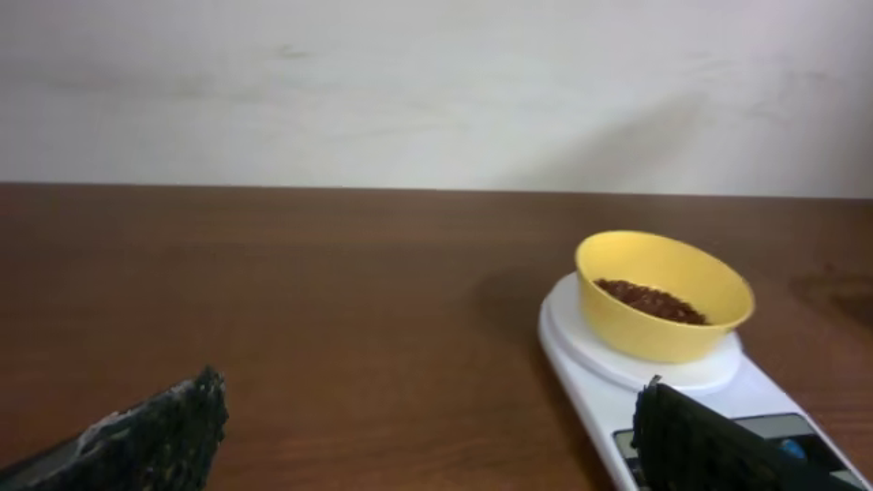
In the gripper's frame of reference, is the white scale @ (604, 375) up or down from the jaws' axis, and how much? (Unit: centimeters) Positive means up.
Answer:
-14.7
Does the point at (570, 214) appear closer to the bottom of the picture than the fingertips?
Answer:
no
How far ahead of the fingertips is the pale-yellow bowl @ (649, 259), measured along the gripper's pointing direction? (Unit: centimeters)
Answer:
26.1
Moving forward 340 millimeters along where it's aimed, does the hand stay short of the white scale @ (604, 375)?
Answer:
no
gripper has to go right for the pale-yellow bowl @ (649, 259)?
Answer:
yes
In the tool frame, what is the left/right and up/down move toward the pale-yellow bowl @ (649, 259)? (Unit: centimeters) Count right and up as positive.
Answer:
18.1, -10.3
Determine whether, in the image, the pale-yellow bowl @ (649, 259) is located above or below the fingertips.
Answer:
above
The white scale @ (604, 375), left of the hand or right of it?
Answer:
right
